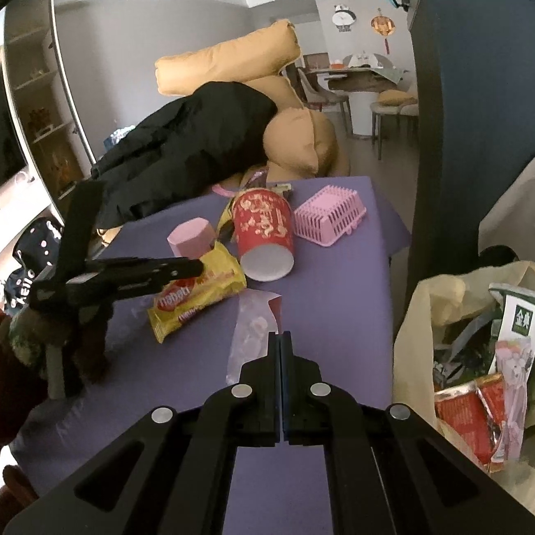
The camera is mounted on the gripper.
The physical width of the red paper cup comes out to 53 millimetres.
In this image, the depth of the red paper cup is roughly 243 millimetres.
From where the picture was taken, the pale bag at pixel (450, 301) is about 190 millimetres away.
